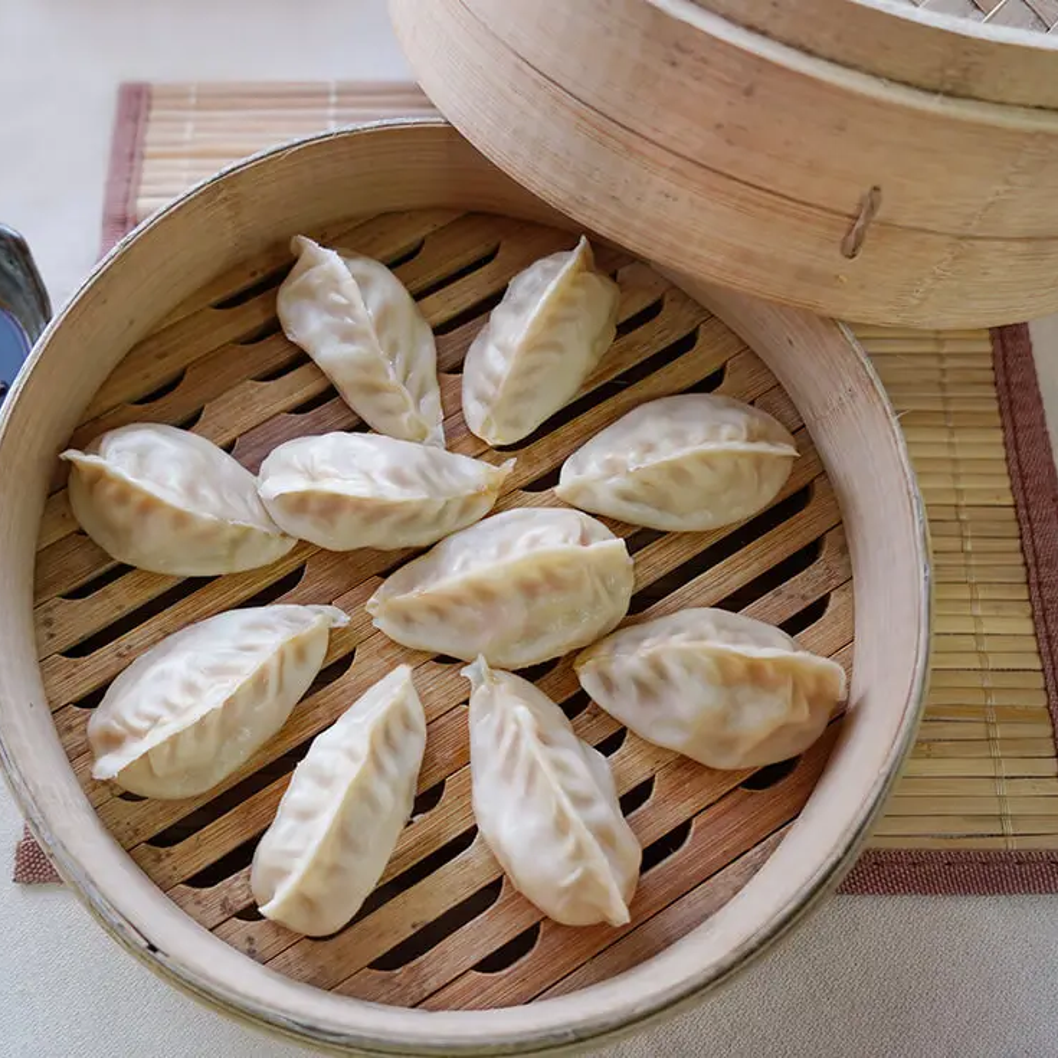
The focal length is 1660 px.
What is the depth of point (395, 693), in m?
0.423
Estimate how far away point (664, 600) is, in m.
0.443
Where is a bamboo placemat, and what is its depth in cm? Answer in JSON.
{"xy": [975, 501], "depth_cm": 49.3}
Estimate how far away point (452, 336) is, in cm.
47.1
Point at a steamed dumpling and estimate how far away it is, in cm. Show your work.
Pixel: (343, 811)
Endpoints: (287, 924), (410, 671)
Apparent size = √((410 - 287)² + (924 - 671)²) = 281 px
Real size ≈ 7.0 cm
Depth = focal length × real size / apparent size = 1660 × 7.0 / 281 = 41.4 cm
